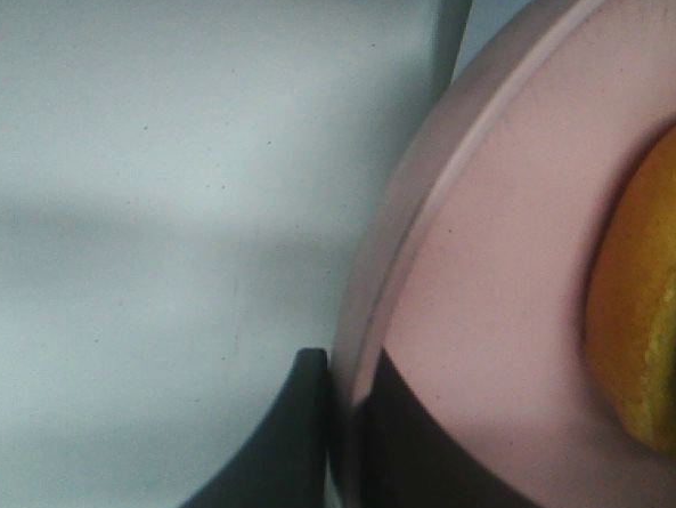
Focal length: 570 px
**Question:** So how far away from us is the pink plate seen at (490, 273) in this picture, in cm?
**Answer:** approx. 13 centimetres

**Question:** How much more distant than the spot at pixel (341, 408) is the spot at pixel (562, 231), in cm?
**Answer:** approx. 4 centimetres

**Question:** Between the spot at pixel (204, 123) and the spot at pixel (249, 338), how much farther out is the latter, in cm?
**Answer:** approx. 3 centimetres

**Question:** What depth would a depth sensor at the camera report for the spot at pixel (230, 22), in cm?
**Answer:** approx. 17 centimetres

